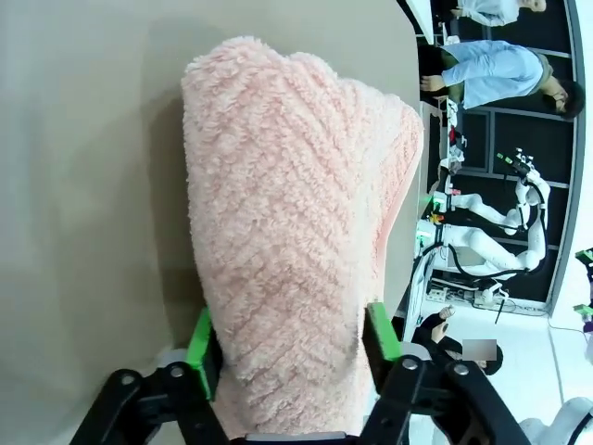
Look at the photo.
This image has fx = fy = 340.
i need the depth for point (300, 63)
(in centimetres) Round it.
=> 11 cm
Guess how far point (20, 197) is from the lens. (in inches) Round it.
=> 3 in
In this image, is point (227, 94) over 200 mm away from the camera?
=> no
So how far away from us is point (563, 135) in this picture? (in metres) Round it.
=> 3.14 m
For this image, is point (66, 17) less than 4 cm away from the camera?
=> no
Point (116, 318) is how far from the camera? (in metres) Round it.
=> 0.11 m
